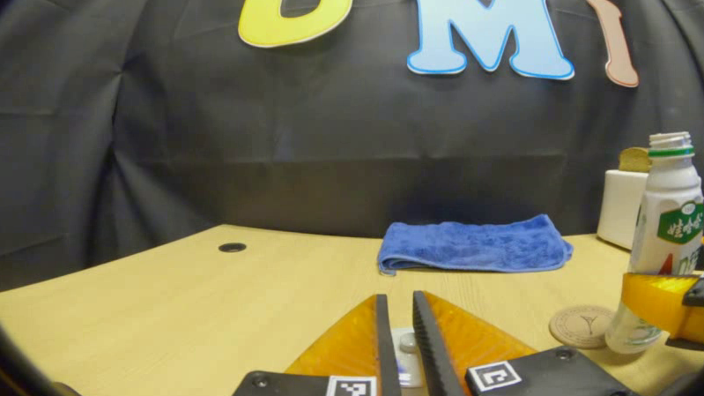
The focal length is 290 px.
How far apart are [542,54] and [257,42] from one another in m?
0.674

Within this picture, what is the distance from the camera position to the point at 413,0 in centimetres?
49.1

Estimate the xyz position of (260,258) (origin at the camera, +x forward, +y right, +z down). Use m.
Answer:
(0.527, -0.181, 0.139)

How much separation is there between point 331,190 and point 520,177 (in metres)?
0.420

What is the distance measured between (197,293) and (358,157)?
17.07 inches

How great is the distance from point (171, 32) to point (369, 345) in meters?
1.006

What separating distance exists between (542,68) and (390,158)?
407mm

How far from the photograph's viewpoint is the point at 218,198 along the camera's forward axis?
27.79 inches

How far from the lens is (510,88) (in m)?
0.476

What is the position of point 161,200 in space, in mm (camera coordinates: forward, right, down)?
(736, -593, 23)

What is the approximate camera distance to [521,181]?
52.3 centimetres

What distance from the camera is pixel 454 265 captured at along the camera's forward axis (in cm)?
44.1

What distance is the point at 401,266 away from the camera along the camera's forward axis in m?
0.479

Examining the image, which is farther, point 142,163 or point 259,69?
point 142,163

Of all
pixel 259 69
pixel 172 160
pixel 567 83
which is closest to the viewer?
pixel 567 83

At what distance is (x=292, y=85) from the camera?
59.8 centimetres

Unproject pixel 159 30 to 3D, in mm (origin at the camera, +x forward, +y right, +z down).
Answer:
(602, -653, -600)

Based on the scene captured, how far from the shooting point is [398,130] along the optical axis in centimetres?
56.7

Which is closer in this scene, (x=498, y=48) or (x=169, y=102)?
(x=498, y=48)

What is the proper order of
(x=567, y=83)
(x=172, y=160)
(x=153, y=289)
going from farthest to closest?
(x=172, y=160), (x=567, y=83), (x=153, y=289)

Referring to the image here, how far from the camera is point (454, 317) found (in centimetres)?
11.3

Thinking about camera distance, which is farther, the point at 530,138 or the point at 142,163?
the point at 142,163

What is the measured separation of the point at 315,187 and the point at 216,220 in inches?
13.25
